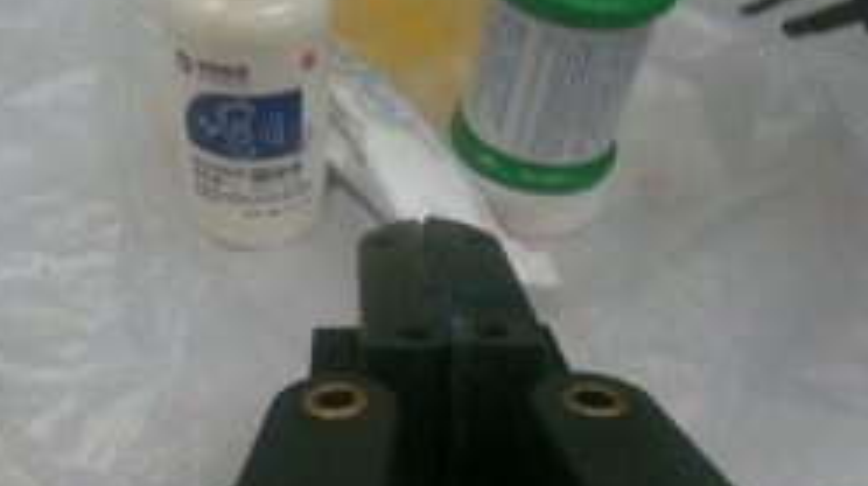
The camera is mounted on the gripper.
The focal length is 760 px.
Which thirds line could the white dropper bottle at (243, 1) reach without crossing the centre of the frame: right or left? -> left
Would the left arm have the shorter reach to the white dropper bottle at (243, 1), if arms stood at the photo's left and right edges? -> yes
